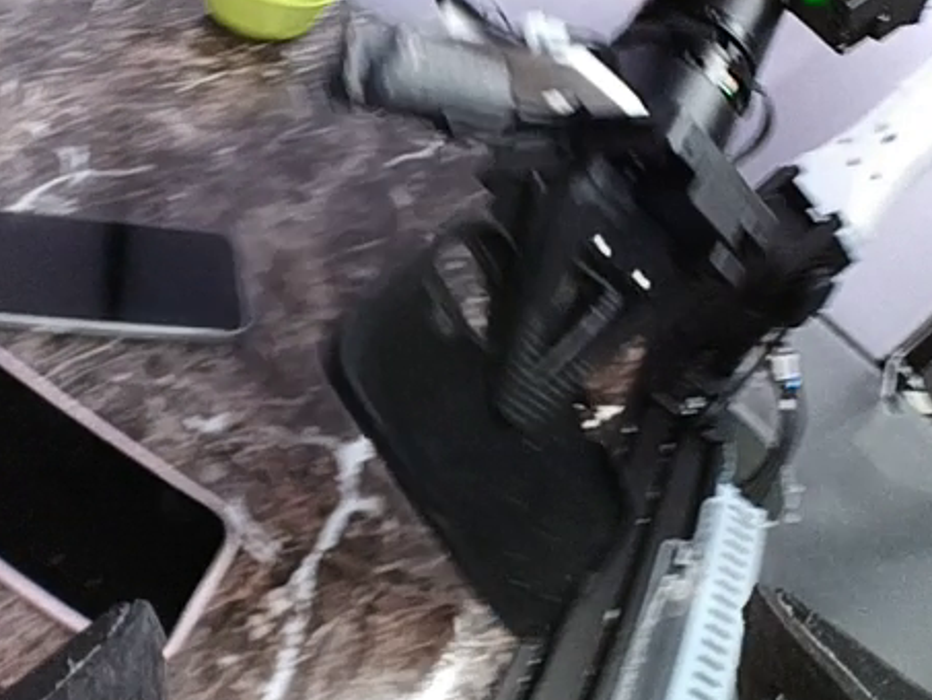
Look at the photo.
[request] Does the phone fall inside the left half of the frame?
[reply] yes
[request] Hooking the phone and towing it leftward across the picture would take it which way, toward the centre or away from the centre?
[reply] away from the centre
